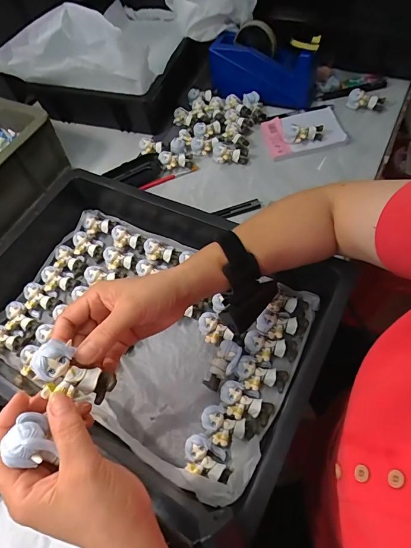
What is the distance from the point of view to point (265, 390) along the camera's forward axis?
399 mm

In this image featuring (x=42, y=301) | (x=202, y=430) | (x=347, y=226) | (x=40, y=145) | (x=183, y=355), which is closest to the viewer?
(x=347, y=226)

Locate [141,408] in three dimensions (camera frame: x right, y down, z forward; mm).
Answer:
(-76, 159, 400)

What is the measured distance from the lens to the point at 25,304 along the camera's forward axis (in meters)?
0.476

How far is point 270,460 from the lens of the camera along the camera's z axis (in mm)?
287

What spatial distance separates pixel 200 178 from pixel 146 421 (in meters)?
0.373

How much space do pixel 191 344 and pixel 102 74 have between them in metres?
0.435

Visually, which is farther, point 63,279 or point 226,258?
point 63,279

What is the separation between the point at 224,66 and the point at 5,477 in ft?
1.913

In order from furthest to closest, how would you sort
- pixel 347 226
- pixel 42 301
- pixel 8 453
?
pixel 42 301 → pixel 347 226 → pixel 8 453

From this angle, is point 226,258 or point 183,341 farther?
point 183,341

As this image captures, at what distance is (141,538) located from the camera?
210 millimetres

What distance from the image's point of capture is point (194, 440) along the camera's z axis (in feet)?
1.189

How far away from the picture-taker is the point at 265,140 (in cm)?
54.7

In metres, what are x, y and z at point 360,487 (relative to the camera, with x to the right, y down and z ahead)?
(0.112, 0.154, 0.244)

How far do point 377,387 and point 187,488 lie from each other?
212 millimetres

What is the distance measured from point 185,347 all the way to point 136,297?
17.8 cm

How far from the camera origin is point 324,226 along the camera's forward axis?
34.0 centimetres

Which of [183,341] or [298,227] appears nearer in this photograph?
[298,227]

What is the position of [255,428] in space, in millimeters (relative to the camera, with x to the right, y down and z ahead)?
(54, 168, 369)

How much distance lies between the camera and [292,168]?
0.522 meters

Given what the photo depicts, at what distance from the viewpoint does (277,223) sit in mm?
344

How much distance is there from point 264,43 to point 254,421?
511mm
